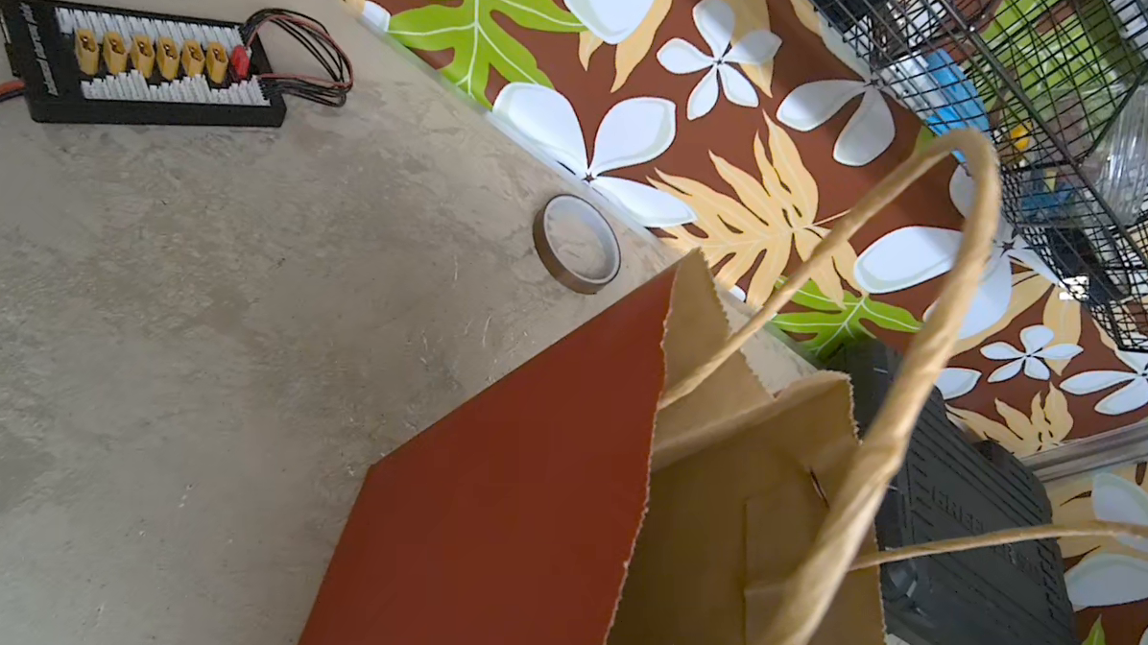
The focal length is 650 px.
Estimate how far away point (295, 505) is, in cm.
36.7
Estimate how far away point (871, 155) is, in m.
0.584
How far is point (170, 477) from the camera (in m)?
0.336
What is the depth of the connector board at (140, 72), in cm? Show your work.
Actual span ≈ 7.0 cm
Endpoints: (139, 123), (142, 10)
Span in the image = √((142 − 139)² + (123 − 10)²) = 113 px
Depth = focal length × actual span ÷ span in the image = 650 × 7.0 ÷ 113 = 40.3 cm
